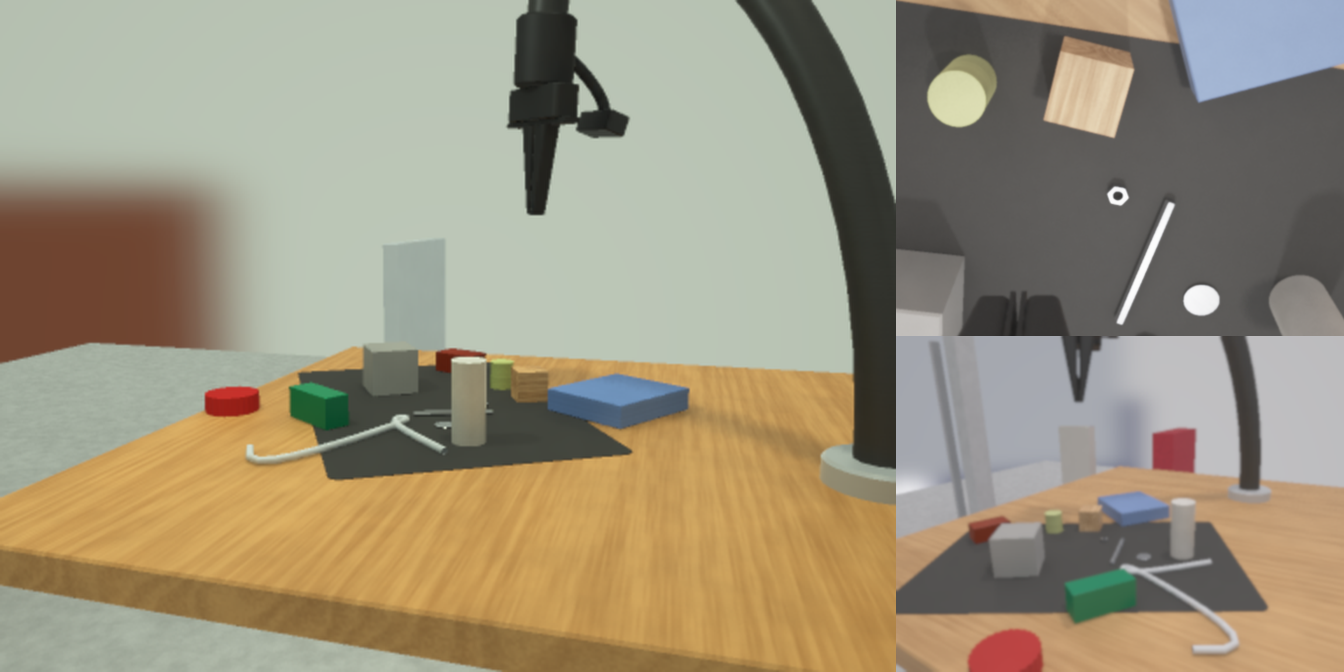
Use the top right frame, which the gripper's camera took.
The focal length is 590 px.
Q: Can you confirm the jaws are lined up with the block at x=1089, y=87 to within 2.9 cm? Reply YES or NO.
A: YES
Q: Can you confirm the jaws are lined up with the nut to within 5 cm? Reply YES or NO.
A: NO
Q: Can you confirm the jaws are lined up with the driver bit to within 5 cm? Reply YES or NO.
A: NO
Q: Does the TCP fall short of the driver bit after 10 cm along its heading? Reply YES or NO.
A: YES
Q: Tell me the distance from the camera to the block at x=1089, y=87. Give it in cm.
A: roughly 27.5 cm
